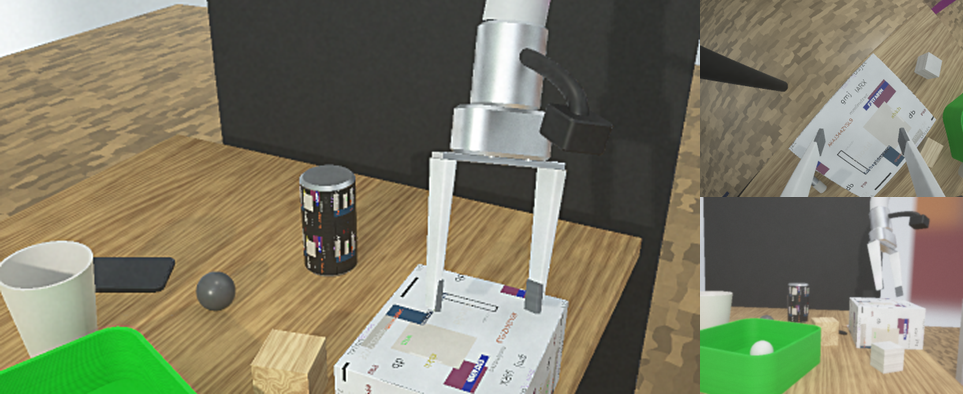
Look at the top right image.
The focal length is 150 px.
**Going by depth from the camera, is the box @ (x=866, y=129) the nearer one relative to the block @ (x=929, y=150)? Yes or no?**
Yes.

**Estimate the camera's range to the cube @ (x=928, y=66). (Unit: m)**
0.241 meters.

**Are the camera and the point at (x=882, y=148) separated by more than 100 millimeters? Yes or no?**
Yes.

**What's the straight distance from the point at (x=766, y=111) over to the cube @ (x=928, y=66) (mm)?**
1254 millimeters.

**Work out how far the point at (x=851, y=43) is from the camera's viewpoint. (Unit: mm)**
1227 millimeters.

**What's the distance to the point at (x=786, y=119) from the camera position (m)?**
1.218 meters.

